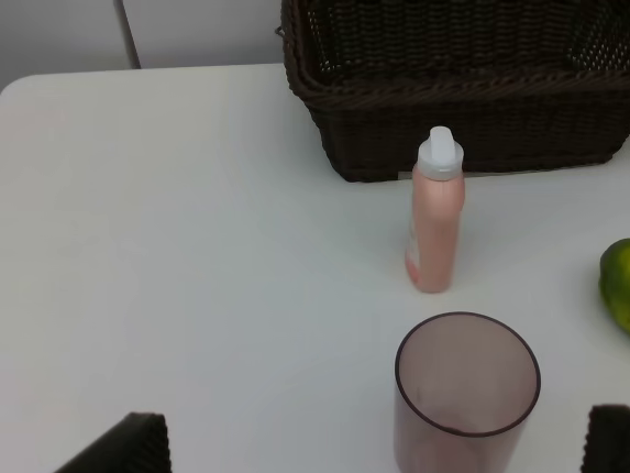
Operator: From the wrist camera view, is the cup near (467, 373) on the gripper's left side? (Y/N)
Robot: N.
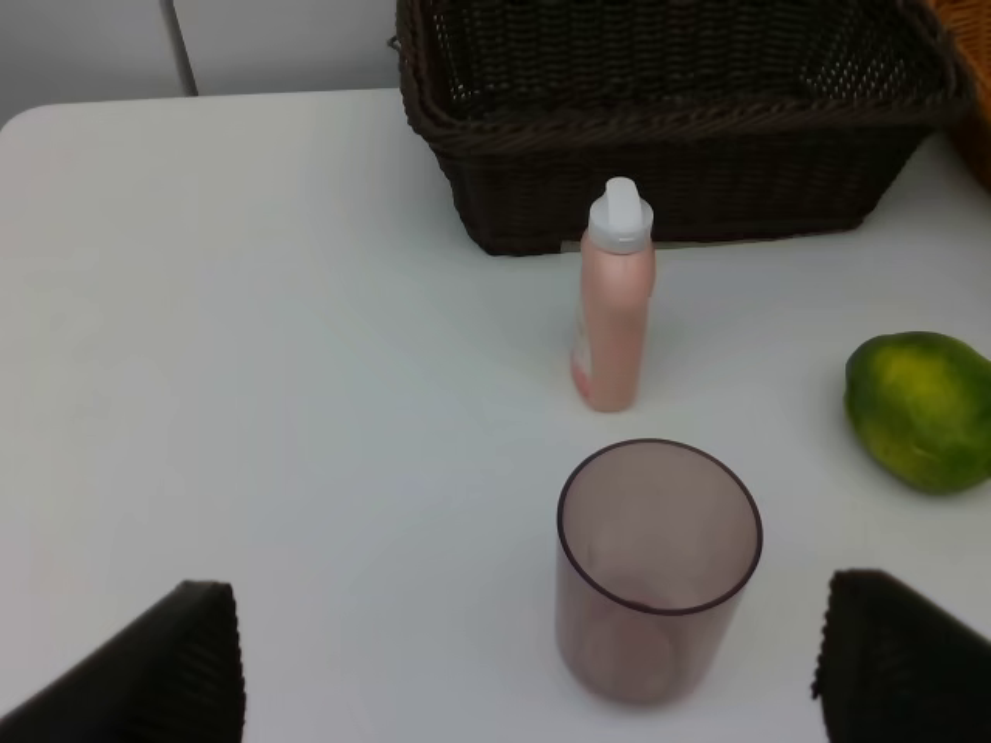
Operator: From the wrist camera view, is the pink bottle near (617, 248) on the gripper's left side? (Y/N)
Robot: N.
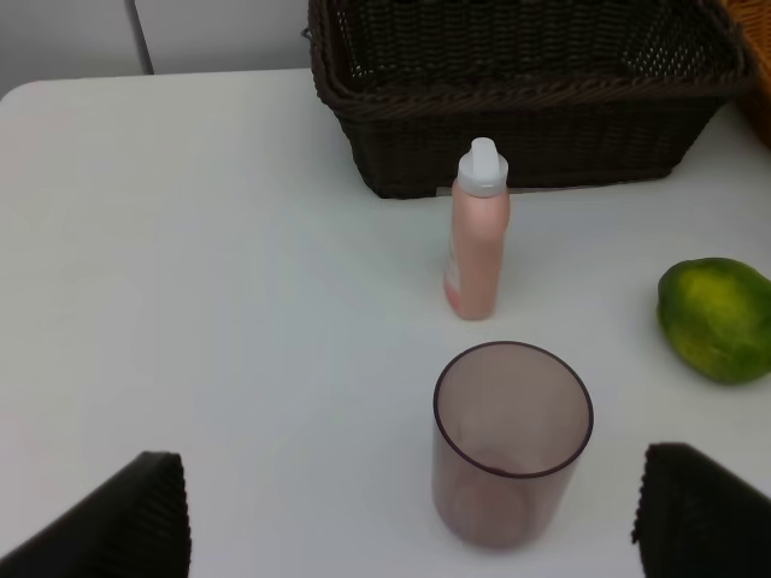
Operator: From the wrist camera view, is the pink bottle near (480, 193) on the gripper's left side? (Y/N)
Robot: N.
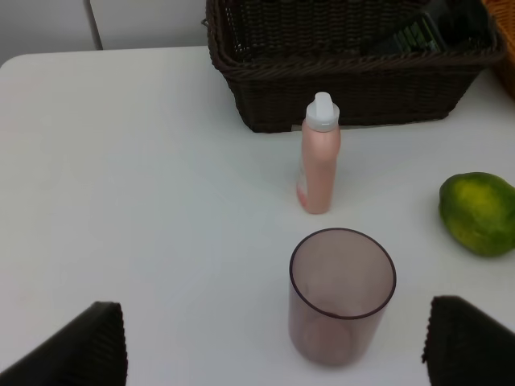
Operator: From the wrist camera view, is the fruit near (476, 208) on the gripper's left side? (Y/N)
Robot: N.
